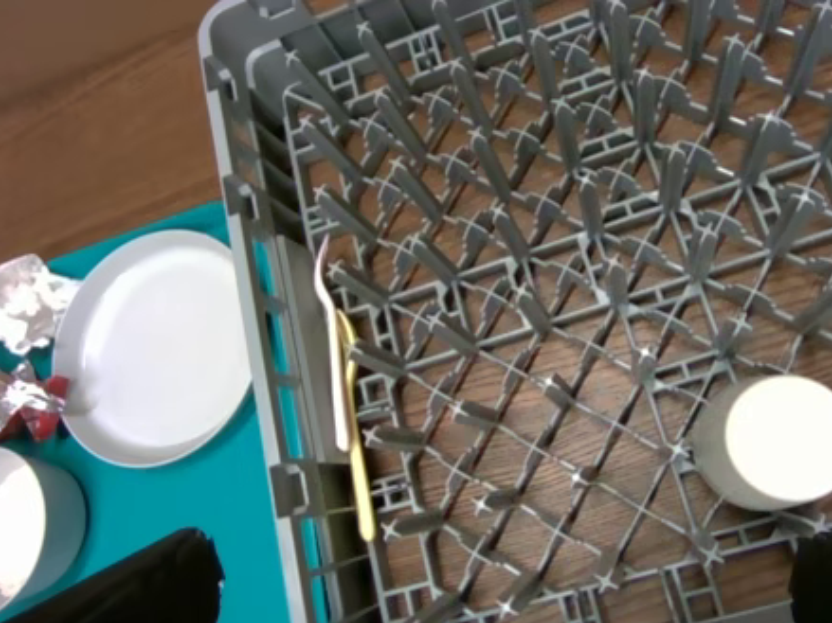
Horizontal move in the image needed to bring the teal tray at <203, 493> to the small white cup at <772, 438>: right.
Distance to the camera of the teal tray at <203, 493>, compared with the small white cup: farther.
